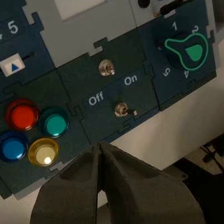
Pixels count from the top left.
1. Can you estimate how wide the yellow button at [44, 152] actually is in meters? Roughly is fine.
0.03 metres.
2. Give the depth of the twin toggle at [105, 67] relative to the camera. Answer in meters. Roughly is fine.
0.25 metres.
3. What's the camera depth reading for the yellow button at [44, 152] in meters? Roughly is fine.
0.25 metres.
